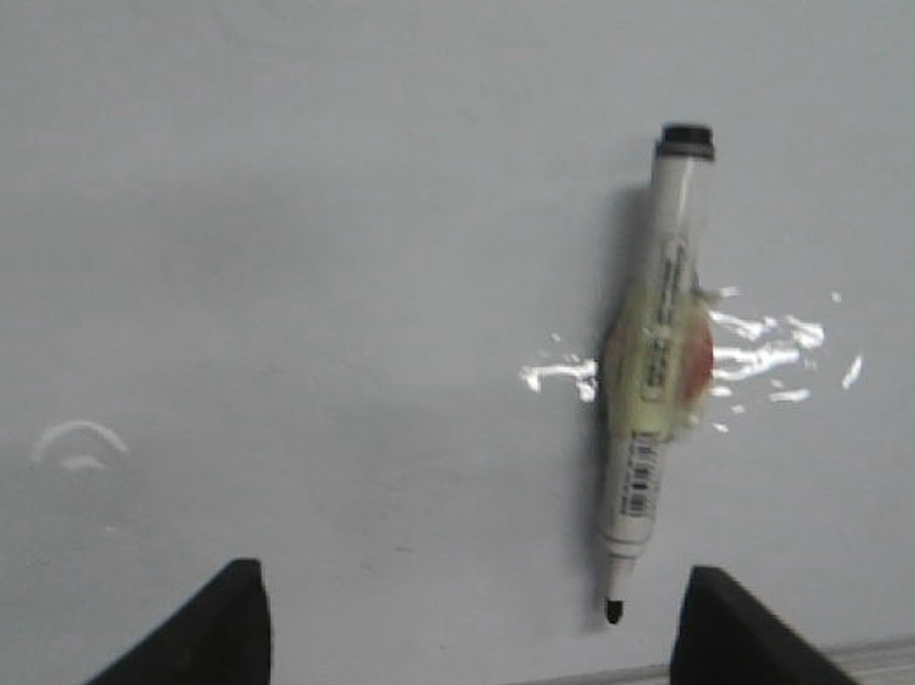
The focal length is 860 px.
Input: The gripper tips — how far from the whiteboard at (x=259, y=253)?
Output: 15.8 centimeters.
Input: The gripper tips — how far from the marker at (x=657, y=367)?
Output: 12.3 centimeters.
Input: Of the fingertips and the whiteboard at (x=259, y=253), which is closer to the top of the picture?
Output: The whiteboard at (x=259, y=253).
